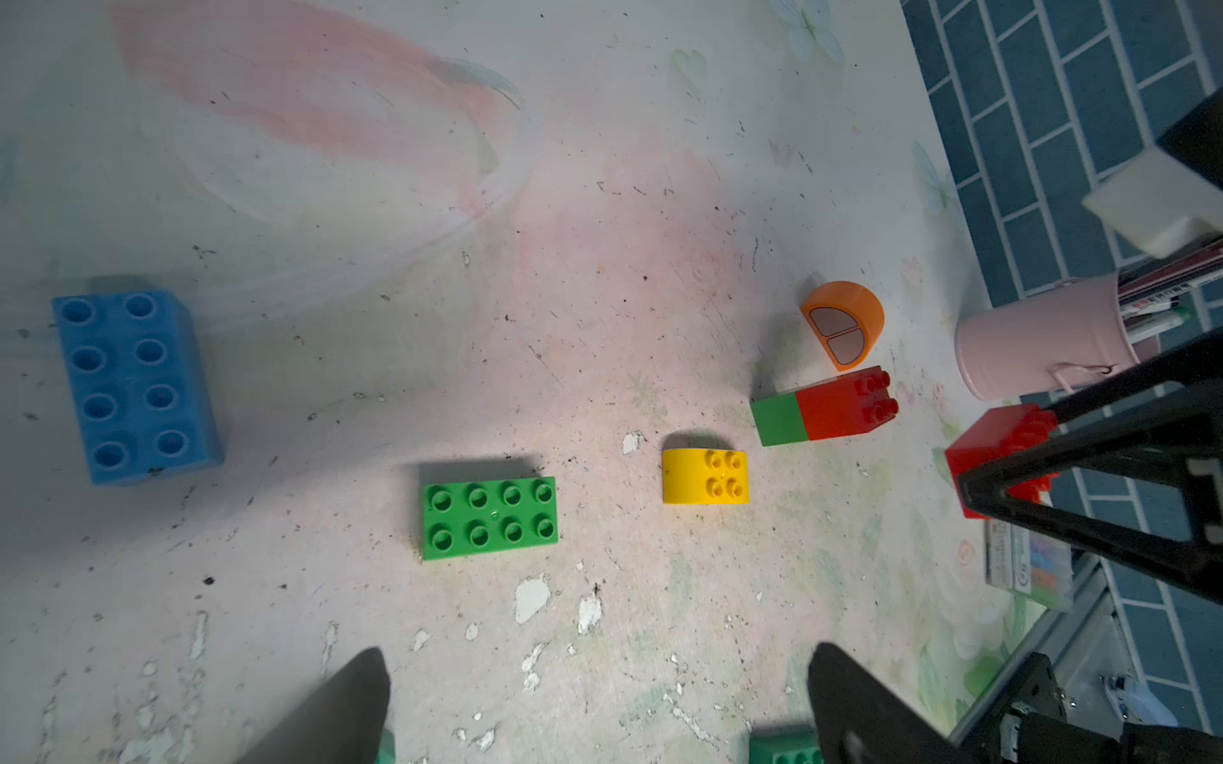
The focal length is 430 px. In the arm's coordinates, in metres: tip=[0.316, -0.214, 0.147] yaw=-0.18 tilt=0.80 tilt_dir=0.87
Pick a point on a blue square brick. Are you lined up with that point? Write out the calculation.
Blue square brick: at (125, 335)
Spot straight below the gripper: (473, 569)
Gap right in the picture ≈ -0.133 m
Gap up in the picture ≈ 0.087 m
Picture right, in the arm's axes = (cos(yaw), sin(yaw)) = (cos(-0.18), sin(-0.18)) = (0.984, -0.179)
Picture up, in the arm's axes = (-sin(yaw), cos(yaw)) = (0.179, 0.984)
Move = gap right × picture right + gap up × picture up = -0.133 × (0.984, -0.179) + 0.087 × (0.179, 0.984) = (-0.115, 0.109) m
New position = tip + move = (0.316, -0.214) + (-0.115, 0.109) = (0.201, -0.105) m
Distance to move = √((-0.115)² + 0.109²) = 0.158 m
Lined up (within 0.02 m)? 0.158 ≥ 0.02, so no
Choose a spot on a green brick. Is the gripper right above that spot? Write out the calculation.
Green brick: at (494, 516)
Spot straight below the gripper: (473, 569)
Gap right in the picture ≈ 0.004 m
Gap up in the picture ≈ 0.025 m
Picture right, in the arm's axes = (cos(yaw), sin(yaw)) = (cos(-0.18), sin(-0.18)) = (0.984, -0.179)
Picture up, in the arm's axes = (-sin(yaw), cos(yaw)) = (0.179, 0.984)
Move = gap right × picture right + gap up × picture up = 0.004 × (0.984, -0.179) + 0.025 × (0.179, 0.984) = (0.008, 0.024) m
New position = tip + move = (0.316, -0.214) + (0.008, 0.024) = (0.324, -0.190) m
Distance to move = √(0.008² + 0.024²) = 0.025 m
Lined up (within 0.02 m)? 0.025 ≥ 0.02, so no
